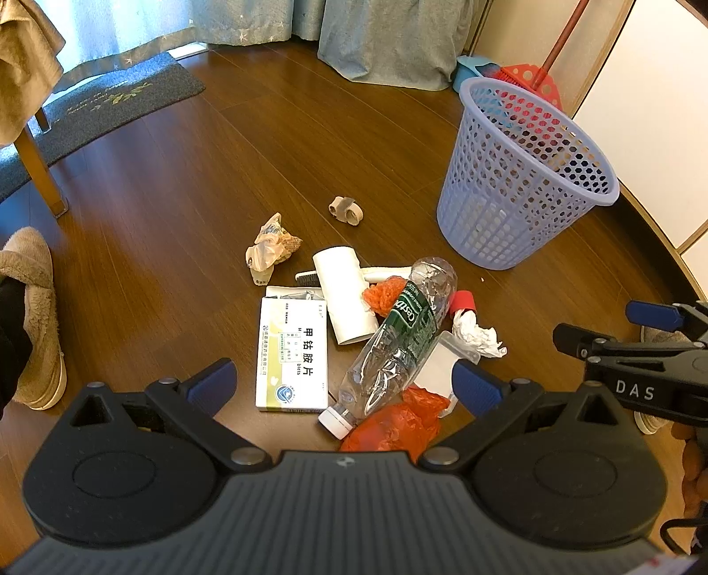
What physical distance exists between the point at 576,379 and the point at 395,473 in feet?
1.657

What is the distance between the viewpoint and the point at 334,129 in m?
0.586

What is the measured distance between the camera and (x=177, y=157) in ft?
1.629

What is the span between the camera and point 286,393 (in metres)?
0.352

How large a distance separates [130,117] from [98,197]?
0.780ft

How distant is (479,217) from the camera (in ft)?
1.342

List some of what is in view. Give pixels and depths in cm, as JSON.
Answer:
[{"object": "bottle", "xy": [392, 343], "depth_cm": 35.3}]

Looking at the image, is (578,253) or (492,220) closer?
(492,220)

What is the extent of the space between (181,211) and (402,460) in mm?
493

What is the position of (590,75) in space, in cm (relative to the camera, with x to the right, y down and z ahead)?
(47.7, -43.1, 42.8)

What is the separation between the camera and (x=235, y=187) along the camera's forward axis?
48.1 cm

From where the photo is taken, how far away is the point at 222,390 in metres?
0.116

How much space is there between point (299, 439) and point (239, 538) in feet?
1.060

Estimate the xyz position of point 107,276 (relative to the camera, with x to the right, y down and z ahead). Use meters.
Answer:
(-0.345, -0.020, 0.379)

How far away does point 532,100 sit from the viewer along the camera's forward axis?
15.19 inches

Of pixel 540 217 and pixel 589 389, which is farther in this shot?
pixel 540 217

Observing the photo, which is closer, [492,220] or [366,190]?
[492,220]

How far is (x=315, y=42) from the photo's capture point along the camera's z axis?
766mm
